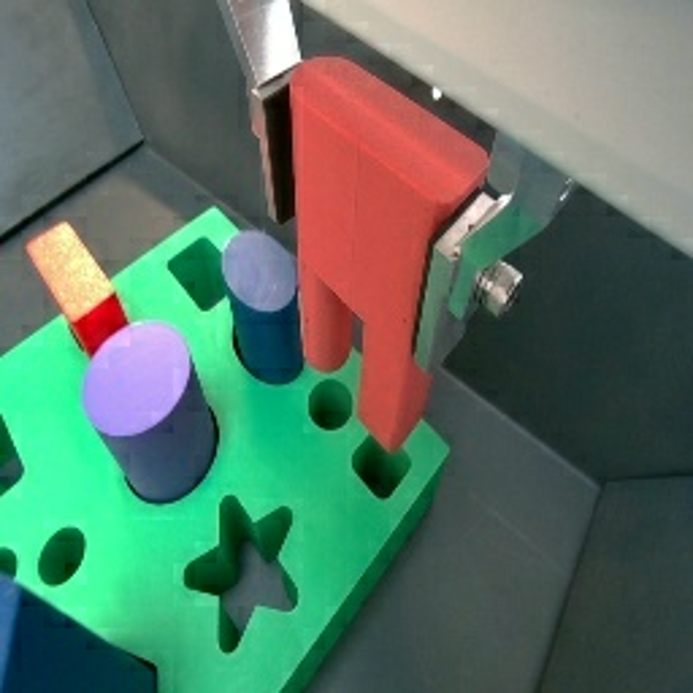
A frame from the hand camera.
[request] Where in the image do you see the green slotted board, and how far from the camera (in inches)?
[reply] [163, 556], 8.1 in
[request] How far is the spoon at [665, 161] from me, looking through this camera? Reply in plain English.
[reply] I don't see any spoon in this image.
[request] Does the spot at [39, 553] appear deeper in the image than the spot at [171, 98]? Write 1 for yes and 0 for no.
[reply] 0
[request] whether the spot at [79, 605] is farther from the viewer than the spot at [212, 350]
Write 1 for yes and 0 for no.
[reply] 0
